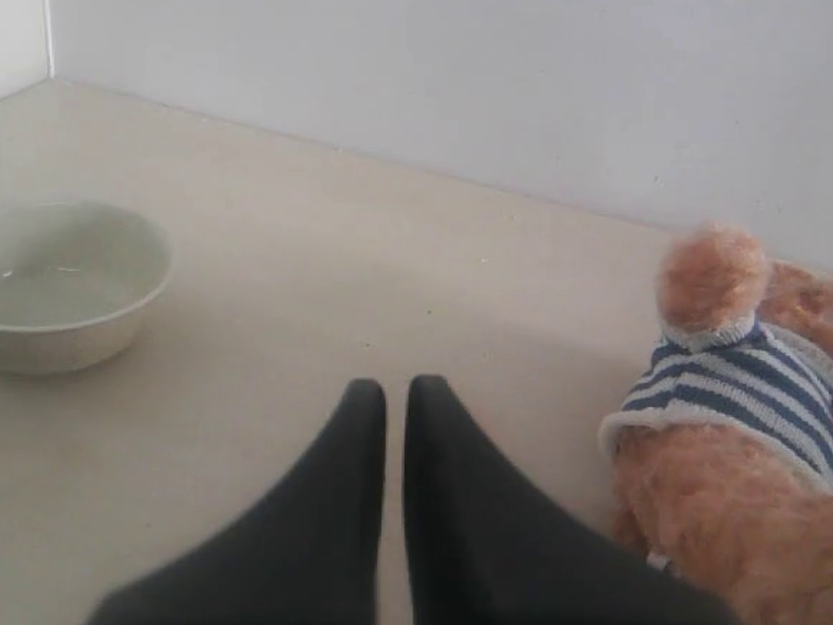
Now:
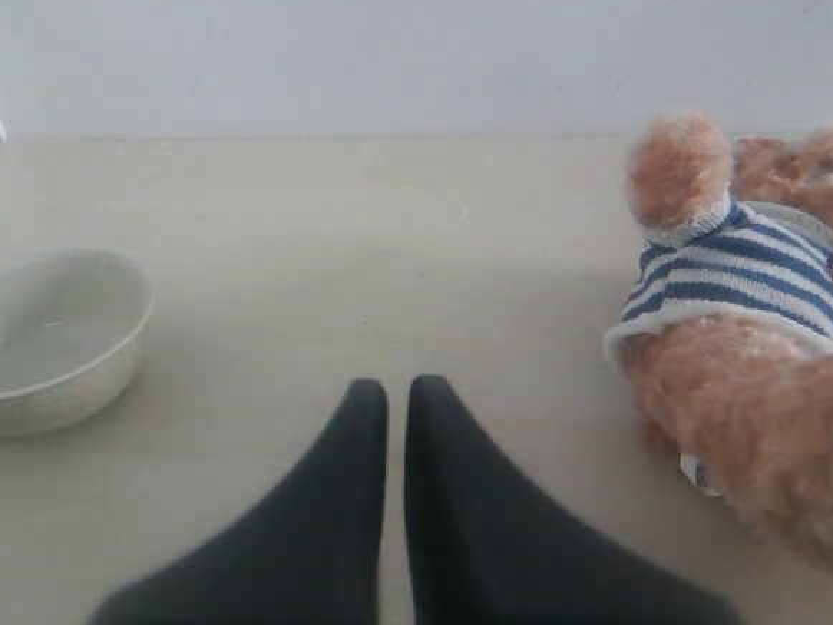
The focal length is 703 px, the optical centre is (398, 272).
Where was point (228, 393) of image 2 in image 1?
[219, 380]
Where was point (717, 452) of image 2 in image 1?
[698, 561]
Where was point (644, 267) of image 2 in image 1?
[655, 362]
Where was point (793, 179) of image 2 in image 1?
[814, 314]
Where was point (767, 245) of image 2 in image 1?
[780, 371]
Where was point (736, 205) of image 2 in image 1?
[757, 325]
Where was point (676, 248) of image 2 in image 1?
[691, 352]
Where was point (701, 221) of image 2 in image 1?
[723, 332]
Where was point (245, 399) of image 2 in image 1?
[234, 390]
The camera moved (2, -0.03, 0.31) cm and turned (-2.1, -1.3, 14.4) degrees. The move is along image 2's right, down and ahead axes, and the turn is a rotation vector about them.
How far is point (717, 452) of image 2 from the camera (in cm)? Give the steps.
In image 1: (698, 561)
Lens distortion: small
With the camera's turn undone = (698, 561) rotated by (2.1, 1.3, -14.4) degrees = (773, 450)
Disparity in x = 773 - 717 = 56 px
Pixels from centre = 773 - 398 = 375 px
Depth = (focal length * move right - pixels from centre * move ahead) / disparity = (703 * 2 - 375 * 0.31) / 56 = (1406 - 116.25) / 56 = 1289.75 / 56 = 23.0 cm
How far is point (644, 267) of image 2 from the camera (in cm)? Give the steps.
In image 1: (655, 362)
Lens distortion: small
With the camera's turn undone = (655, 362) rotated by (2.1, 1.3, -14.4) degrees = (684, 268)
Disparity in x = 684 - 644 = 40 px
Pixels from centre = 684 - 398 = 286 px
Depth = (focal length * move right - pixels from centre * move ahead) / disparity = (703 * 2 - 286 * 0.31) / 40 = (1406 - 88.66) / 40 = 1317.34 / 40 = 32.9 cm
